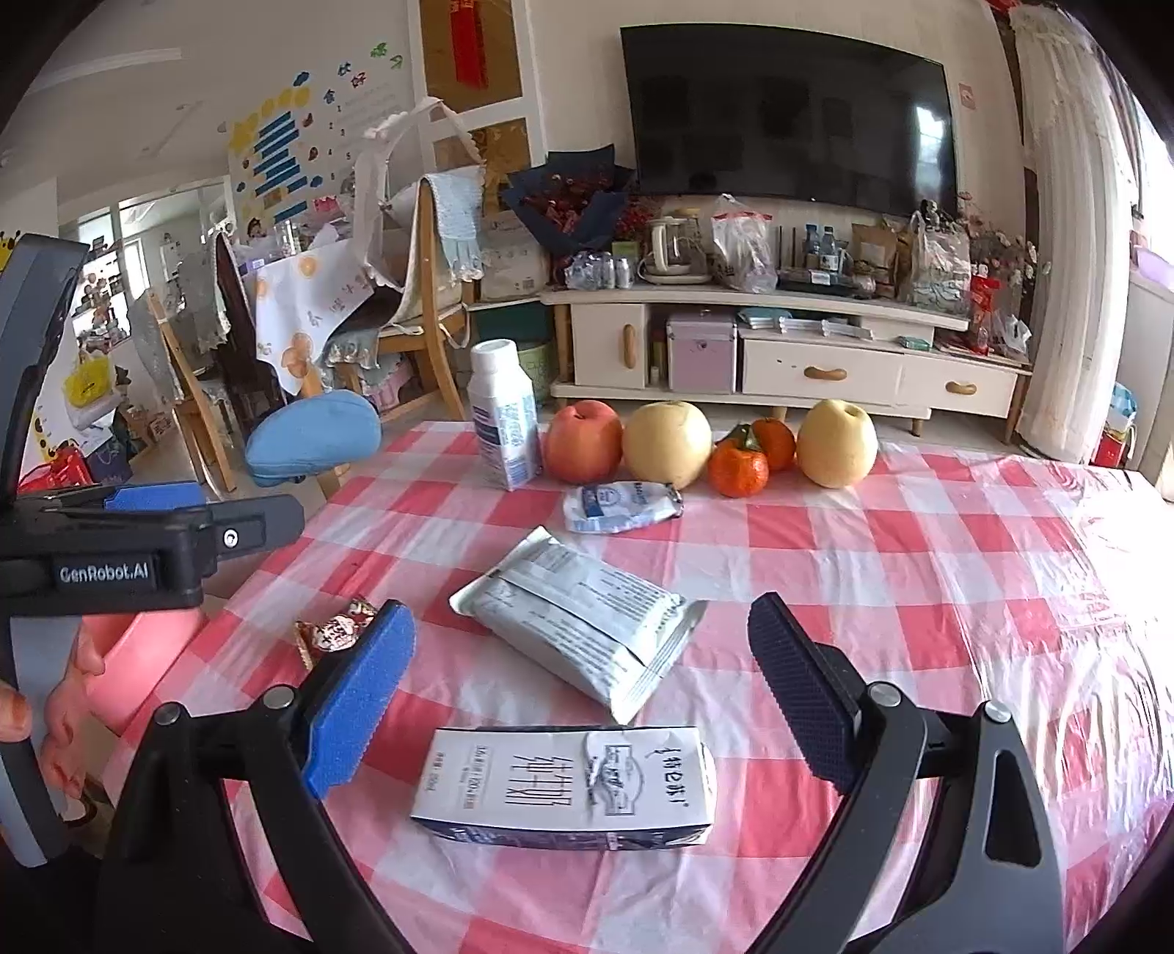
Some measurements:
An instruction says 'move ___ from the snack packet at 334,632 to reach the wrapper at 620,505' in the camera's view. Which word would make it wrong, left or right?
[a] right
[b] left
b
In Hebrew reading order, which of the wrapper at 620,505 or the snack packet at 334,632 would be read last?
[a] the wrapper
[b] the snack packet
b
